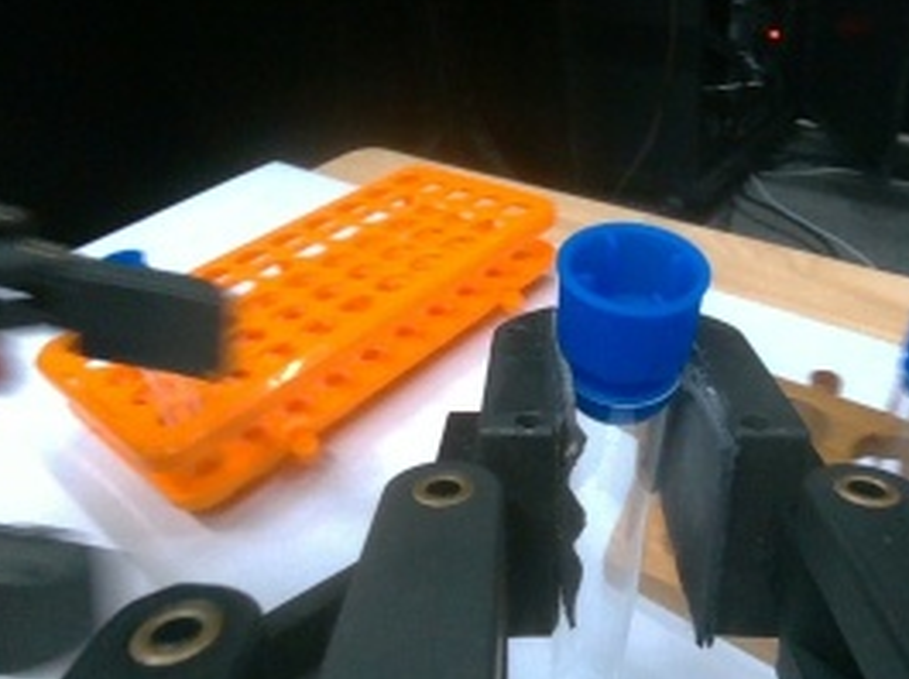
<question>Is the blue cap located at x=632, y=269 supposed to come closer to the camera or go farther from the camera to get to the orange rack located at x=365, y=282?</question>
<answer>Farther.</answer>
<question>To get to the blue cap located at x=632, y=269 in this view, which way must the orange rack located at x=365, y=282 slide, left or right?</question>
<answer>Right.</answer>
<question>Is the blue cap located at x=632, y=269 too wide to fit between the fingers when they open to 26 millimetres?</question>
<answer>No.</answer>
